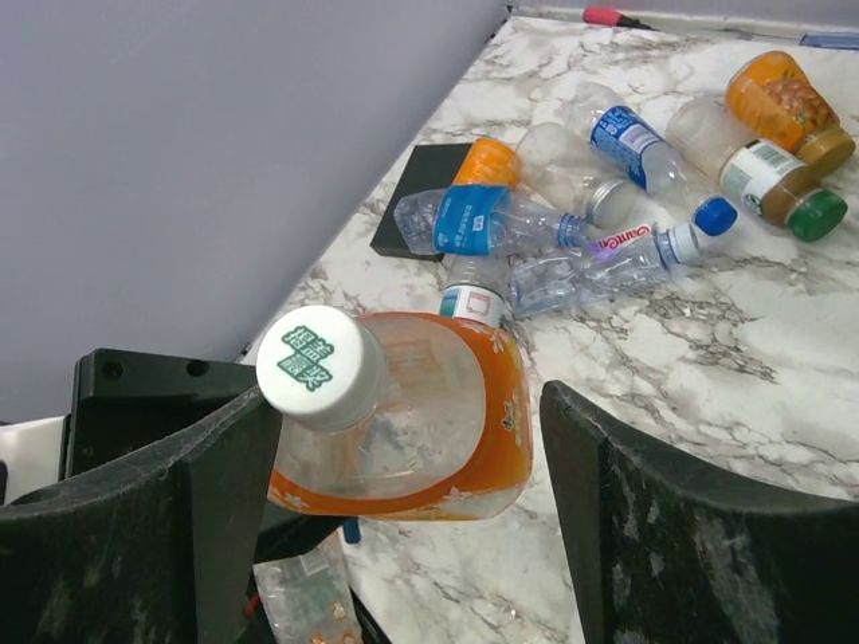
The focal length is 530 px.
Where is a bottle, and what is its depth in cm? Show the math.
Pixel: (404, 405)
Endpoints: (388, 517), (399, 313)
Size in the image = √((399 - 388)² + (517 - 313)²) = 204 px
True size ≈ 6.6 cm
Distance from the camera = focal length × true size / size in the image = 530 × 6.6 / 204 = 17.1 cm
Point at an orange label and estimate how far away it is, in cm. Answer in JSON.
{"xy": [771, 94], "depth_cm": 45.2}
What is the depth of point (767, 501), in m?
0.06
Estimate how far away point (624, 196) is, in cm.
50.3
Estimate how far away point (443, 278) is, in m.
0.62
